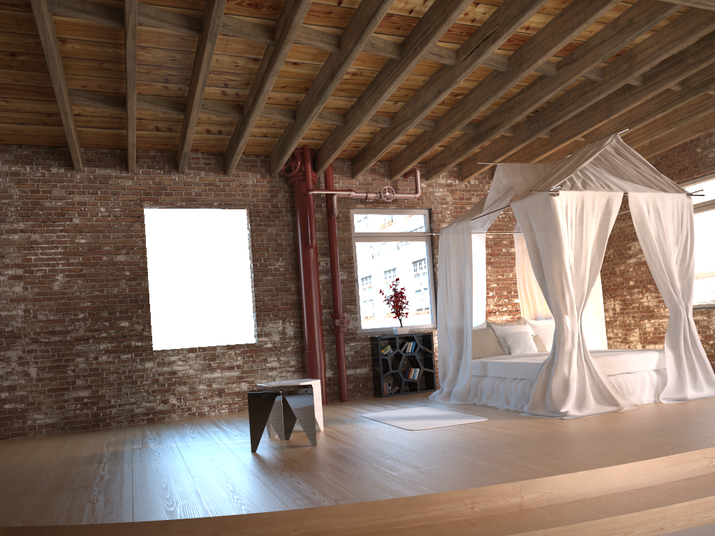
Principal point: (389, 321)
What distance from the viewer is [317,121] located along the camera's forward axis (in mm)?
7272

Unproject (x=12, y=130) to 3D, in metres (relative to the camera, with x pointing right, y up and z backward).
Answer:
(-4.10, 2.08, -6.72)

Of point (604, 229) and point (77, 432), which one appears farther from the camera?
point (77, 432)

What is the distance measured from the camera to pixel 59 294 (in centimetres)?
723

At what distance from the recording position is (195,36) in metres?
5.22

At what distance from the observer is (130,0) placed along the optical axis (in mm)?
4220

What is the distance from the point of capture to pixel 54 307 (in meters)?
7.21

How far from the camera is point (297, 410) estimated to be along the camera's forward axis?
5.02 metres

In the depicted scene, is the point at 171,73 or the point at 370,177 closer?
the point at 171,73

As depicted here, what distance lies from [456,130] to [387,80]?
1.49 m

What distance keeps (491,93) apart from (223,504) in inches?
194

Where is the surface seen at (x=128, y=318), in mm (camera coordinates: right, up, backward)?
(-3162, 32, -7509)

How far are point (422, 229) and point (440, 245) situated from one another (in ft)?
5.28

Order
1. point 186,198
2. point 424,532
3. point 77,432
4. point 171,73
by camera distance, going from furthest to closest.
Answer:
point 186,198 → point 77,432 → point 171,73 → point 424,532

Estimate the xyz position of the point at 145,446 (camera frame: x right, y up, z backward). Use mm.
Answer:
(-2259, -1168, -5748)

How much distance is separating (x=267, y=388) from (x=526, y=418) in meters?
2.39

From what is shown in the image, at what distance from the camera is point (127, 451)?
18.2ft

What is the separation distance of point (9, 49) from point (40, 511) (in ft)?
12.8

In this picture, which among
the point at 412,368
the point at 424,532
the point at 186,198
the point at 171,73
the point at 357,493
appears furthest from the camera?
the point at 412,368

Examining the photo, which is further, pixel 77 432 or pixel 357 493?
pixel 77 432

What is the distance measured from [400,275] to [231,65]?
4061mm

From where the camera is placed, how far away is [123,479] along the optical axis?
4350 mm

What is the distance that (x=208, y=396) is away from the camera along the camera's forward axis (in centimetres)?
783
